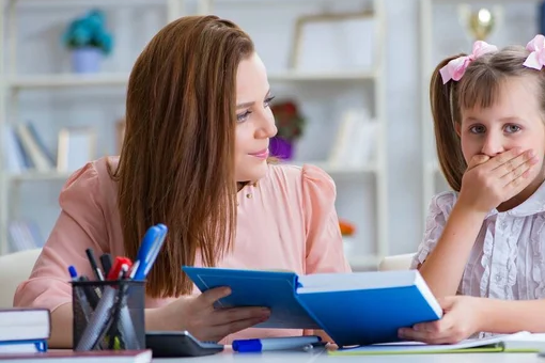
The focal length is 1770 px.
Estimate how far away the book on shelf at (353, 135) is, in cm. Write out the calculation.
Opposite edges: (362, 110), (343, 167)
Real size across the line of sight ~ 22.6 cm
Size in pixels = sqrt((362 - 343)**2 + (167 - 110)**2) = 60 px
Distance from the camera = focal length * real size / size in pixels = 1770 * 22.6 / 60 = 666.7 cm
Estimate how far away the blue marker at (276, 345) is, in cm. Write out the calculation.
Opposite edges: (231, 346), (321, 341)
Real size across the line of sight ~ 14.6 cm
Size in pixels = sqrt((321 - 231)**2 + (346 - 341)**2) = 90 px
Distance from the camera = focal length * real size / size in pixels = 1770 * 14.6 / 90 = 287.1 cm
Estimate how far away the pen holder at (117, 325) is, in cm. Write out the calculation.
Opposite edges: (72, 315), (144, 315)
Real size across the line of sight ~ 10.8 cm
Size in pixels = 144 - 72 = 72 px
Distance from the camera = focal length * real size / size in pixels = 1770 * 10.8 / 72 = 265.5 cm
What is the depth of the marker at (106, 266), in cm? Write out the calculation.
Opposite edges: (100, 255), (106, 277)
Real size across the line of sight ~ 3.4 cm
Size in pixels = sqrt((106 - 100)**2 + (277 - 255)**2) = 23 px
Distance from the camera = focal length * real size / size in pixels = 1770 * 3.4 / 23 = 261.7 cm
